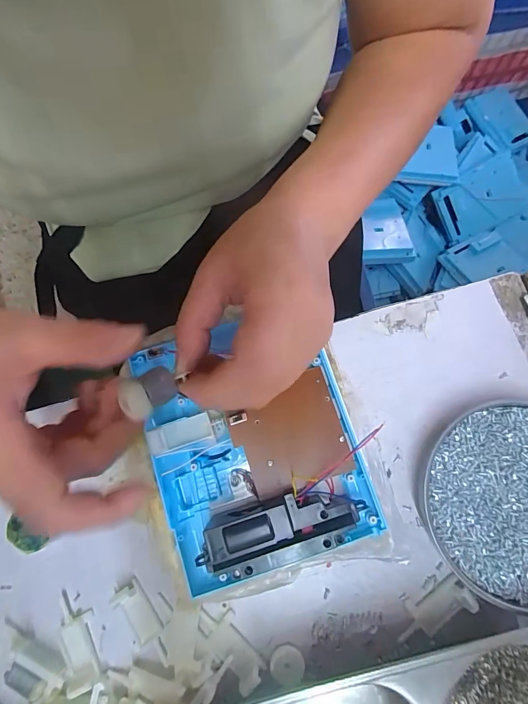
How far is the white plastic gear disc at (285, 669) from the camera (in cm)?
25.2
